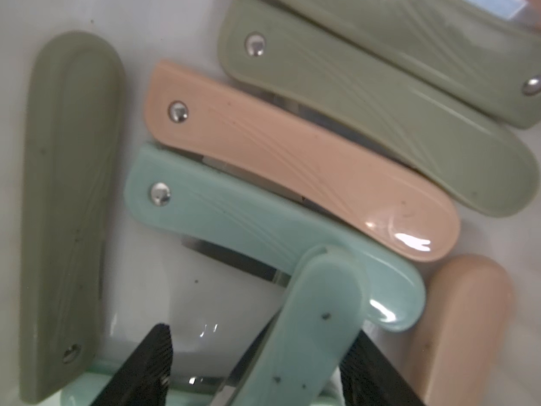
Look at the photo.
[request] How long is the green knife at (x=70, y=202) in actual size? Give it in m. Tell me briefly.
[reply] Physically, the green knife at (x=70, y=202) is about 0.098 m in length.
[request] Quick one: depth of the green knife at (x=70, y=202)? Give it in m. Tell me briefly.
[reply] The z-distance from the camera to the green knife at (x=70, y=202) is 0.079 m.
